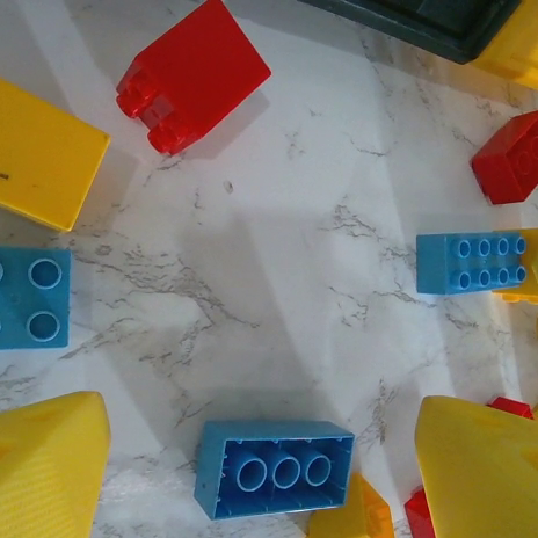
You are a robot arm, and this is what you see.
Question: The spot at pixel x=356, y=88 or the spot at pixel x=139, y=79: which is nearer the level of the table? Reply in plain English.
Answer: It's the spot at pixel x=356, y=88.

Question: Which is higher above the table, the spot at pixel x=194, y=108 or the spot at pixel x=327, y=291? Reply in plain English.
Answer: The spot at pixel x=194, y=108 is higher.

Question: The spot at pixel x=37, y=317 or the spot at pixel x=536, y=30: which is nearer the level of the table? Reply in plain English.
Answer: It's the spot at pixel x=37, y=317.

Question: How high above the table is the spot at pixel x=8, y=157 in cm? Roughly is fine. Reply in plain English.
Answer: Its height is 3 cm.

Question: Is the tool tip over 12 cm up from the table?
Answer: No

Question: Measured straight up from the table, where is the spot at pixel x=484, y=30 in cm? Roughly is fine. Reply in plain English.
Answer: Its height is 4 cm.

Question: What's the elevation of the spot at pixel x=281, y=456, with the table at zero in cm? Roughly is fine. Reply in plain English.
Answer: Its height is 2 cm.

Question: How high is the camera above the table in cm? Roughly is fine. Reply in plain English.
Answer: The camera is at 17 cm.

